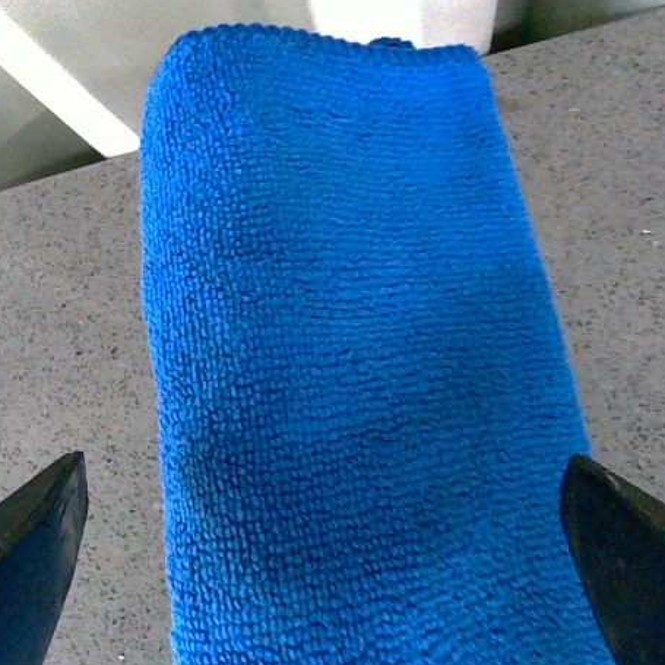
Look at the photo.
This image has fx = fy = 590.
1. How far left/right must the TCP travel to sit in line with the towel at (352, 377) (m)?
0.010 m to the right.
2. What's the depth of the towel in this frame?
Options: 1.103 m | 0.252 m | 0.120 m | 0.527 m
0.120 m
